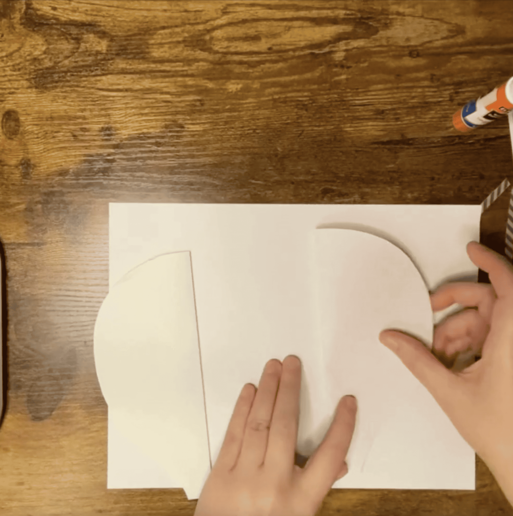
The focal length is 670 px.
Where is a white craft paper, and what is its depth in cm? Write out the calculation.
Pixel: (283, 314)
Edge pixels: (110, 273), (471, 449)
Span in pixels = sqrt((471 - 110)^2 + (449 - 273)^2) = 402 px
True span: about 30.1 cm
Distance = focal length * true span / span in pixels = 670 * 30.1 / 402 = 50.2 cm
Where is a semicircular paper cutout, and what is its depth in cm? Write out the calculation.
Pixel: (356, 327)
Edge pixels: (362, 232), (377, 472)
Span in pixels = sqrt((377 - 362)^2 + (472 - 232)^2) = 240 px
True span: about 18.0 cm
Distance = focal length * true span / span in pixels = 670 * 18.0 / 240 = 50.2 cm
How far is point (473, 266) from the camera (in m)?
0.502
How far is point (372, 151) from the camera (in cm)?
49.8
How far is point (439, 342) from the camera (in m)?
0.502
